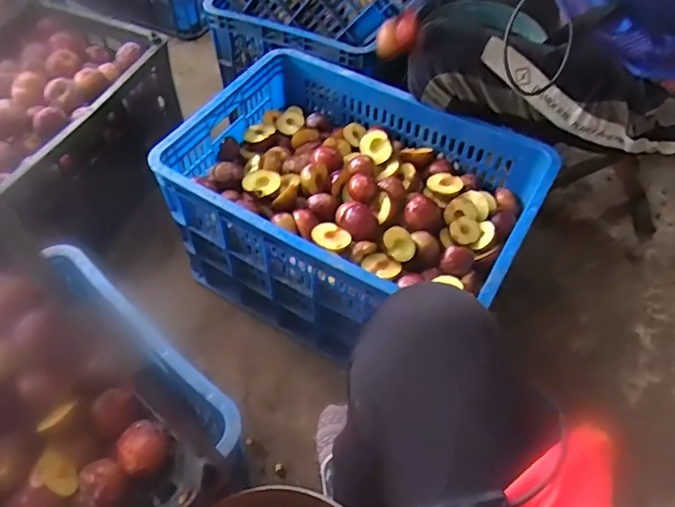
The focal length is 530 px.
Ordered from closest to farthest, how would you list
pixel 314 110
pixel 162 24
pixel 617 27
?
pixel 617 27
pixel 314 110
pixel 162 24

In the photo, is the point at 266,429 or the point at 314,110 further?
the point at 314,110

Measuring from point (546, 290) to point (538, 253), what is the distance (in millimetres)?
92

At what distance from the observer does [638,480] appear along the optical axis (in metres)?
0.855

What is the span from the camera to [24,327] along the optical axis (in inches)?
20.84

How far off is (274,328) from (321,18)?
586mm

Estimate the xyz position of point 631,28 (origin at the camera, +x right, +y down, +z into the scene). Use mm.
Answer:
(399, -305, 730)

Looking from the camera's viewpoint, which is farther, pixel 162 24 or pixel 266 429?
pixel 162 24

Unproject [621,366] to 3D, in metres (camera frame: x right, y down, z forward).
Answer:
(0.502, 0.199, 0.951)

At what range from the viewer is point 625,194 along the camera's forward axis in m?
1.157

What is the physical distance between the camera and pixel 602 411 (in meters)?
0.926

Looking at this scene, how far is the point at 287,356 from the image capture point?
960 mm

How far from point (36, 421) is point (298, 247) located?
1.177 ft

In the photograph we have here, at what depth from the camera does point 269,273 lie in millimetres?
830

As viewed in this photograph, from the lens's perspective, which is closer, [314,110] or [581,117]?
[581,117]

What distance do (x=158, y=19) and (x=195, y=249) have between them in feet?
2.847

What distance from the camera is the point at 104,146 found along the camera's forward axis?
958 mm

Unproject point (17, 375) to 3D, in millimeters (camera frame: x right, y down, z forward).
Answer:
(-327, 124, 531)

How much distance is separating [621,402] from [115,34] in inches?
47.44

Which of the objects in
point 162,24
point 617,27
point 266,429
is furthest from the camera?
point 162,24

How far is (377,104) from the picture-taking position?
0.929 m

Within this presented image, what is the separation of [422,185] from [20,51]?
83.1 cm

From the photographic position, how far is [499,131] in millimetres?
835
